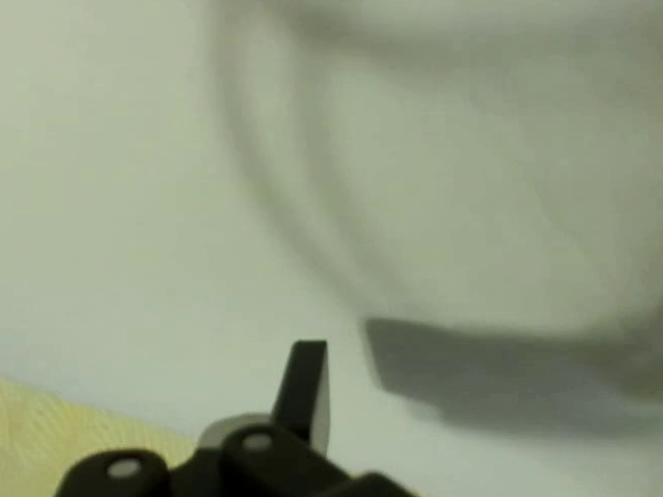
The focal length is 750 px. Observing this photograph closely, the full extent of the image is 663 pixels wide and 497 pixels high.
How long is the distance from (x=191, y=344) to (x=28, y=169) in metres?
0.070

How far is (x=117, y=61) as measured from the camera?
197mm

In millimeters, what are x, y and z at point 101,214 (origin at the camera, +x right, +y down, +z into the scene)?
(-67, -10, 226)

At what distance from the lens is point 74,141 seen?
215 mm

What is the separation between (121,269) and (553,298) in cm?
13.0

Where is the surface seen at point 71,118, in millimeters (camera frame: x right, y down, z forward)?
(-70, -35, 211)

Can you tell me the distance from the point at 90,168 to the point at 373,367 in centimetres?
9.8

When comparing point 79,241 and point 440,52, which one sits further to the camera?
point 79,241

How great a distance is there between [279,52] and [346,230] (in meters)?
0.047

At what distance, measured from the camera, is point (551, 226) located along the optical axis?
17.7cm

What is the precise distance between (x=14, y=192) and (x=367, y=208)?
0.113 metres

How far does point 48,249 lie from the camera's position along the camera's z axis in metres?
0.242

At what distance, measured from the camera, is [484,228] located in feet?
0.597

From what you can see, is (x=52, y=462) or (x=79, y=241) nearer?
(x=79, y=241)

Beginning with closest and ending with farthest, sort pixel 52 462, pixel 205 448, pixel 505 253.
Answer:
pixel 205 448 → pixel 505 253 → pixel 52 462

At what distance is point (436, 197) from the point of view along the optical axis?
18.2cm

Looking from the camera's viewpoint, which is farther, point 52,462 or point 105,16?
point 52,462

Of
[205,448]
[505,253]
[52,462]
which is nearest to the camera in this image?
[205,448]

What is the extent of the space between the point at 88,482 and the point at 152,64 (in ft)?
0.386

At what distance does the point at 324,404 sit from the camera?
0.142m

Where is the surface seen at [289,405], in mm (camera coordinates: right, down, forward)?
(-7, 27, 129)

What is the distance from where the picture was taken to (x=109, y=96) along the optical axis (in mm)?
203

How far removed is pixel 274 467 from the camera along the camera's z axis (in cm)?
10.9
